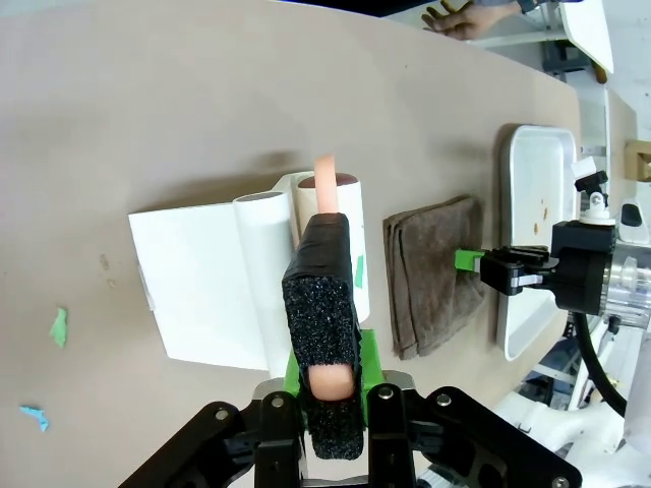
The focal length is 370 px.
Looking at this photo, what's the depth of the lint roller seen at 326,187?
161 mm.
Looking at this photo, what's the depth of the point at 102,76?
175 mm.
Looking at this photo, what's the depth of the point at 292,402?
105 mm.
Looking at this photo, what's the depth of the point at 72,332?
194 mm.
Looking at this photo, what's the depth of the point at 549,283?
291 mm.
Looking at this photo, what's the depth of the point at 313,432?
114 mm.
